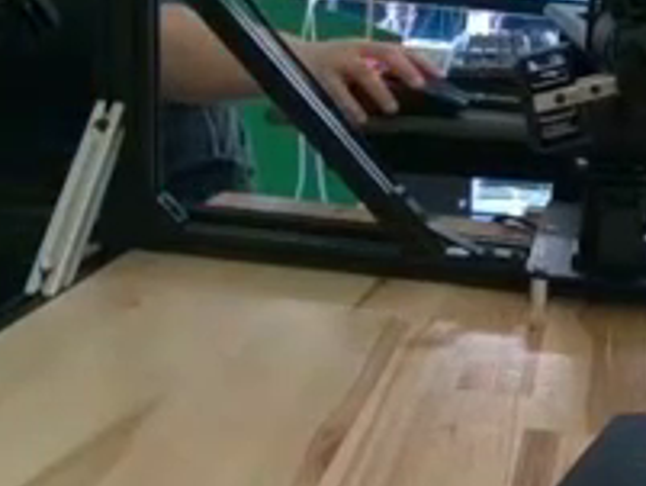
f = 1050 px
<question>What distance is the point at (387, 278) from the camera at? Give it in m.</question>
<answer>0.778 m</answer>
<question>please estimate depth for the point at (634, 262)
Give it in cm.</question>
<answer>73.3 cm</answer>
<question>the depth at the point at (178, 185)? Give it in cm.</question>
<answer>93.4 cm</answer>
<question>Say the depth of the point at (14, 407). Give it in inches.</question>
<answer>22.4 in</answer>
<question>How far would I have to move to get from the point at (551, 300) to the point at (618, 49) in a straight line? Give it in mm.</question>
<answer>238 mm</answer>
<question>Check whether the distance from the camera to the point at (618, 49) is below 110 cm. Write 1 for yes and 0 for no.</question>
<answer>1</answer>
